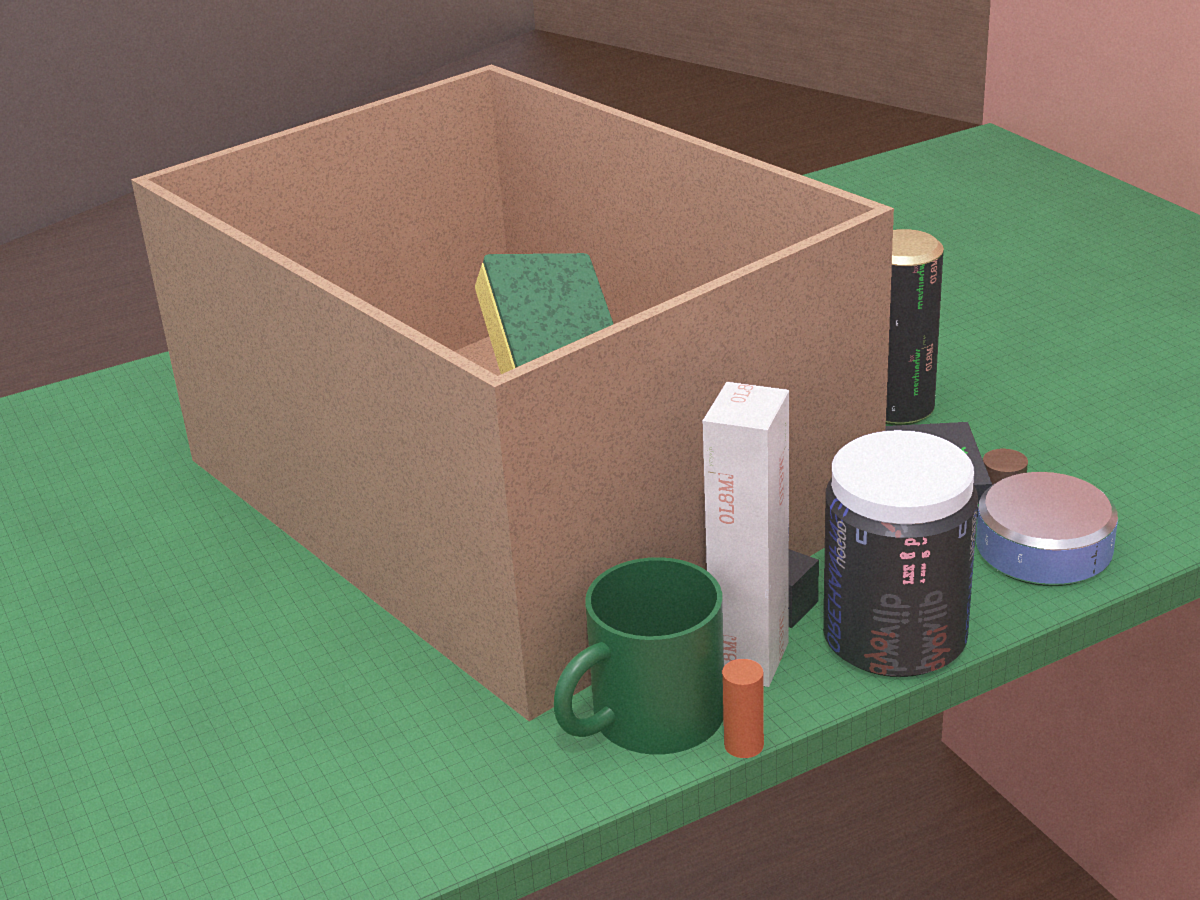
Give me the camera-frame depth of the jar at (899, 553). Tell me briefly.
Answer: The camera is 0.92 metres from the jar at (899, 553).
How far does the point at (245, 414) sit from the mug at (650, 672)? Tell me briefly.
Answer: I'd say 0.37 metres.
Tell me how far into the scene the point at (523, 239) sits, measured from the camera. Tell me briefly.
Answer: 1.31 metres or so.
